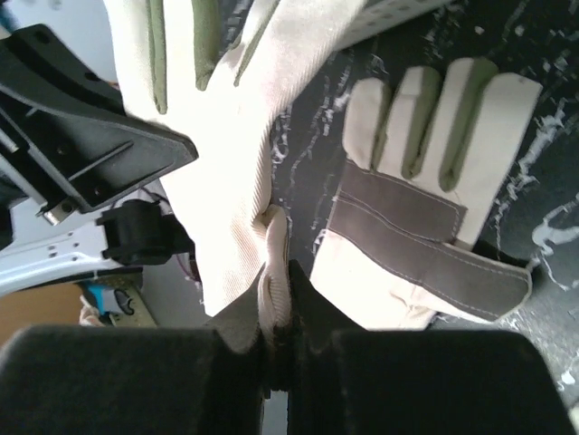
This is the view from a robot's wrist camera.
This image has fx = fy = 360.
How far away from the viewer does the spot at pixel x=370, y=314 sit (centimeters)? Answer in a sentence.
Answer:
From where the picture was taken, the spot at pixel x=370, y=314 is about 33.4 cm away.
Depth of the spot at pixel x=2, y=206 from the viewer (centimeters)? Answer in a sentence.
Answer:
Along the camera's viewing axis, the spot at pixel x=2, y=206 is 26.2 cm out.
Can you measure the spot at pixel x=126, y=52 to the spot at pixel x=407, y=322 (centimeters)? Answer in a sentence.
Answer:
distance from the spot at pixel x=126, y=52 to the spot at pixel x=407, y=322 is roughly 27.8 cm
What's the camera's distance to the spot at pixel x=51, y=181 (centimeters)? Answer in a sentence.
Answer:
The spot at pixel x=51, y=181 appears at a camera distance of 21.6 cm.
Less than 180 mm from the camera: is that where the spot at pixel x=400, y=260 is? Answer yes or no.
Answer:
No
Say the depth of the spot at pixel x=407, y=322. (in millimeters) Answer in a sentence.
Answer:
Relative to the camera, the spot at pixel x=407, y=322 sits at a depth of 300 mm.
